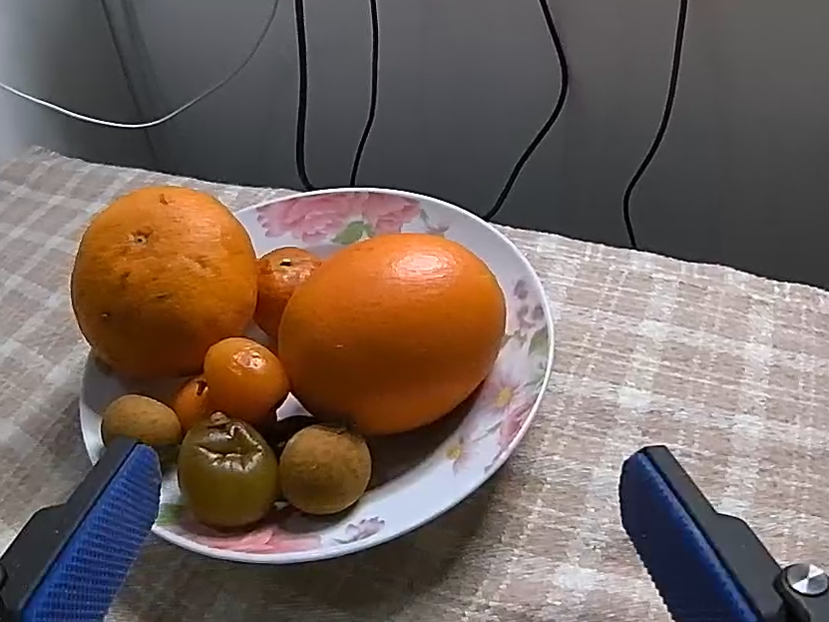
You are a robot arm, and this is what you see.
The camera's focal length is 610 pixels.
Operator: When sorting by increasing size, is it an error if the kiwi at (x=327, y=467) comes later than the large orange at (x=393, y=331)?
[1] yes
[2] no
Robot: [1]
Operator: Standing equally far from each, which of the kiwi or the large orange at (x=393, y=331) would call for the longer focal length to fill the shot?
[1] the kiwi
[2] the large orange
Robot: [1]
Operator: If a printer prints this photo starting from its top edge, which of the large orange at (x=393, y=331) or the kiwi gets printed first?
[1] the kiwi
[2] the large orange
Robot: [2]
